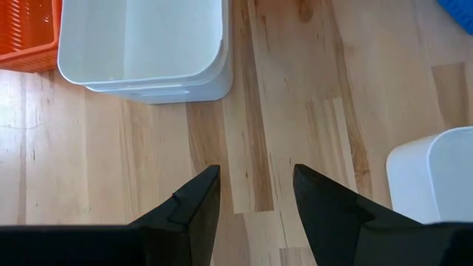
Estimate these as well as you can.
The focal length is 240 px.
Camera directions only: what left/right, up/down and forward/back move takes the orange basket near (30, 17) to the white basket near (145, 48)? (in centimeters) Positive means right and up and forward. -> (16.8, -5.2, -2.4)
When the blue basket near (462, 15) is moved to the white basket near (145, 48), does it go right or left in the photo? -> left
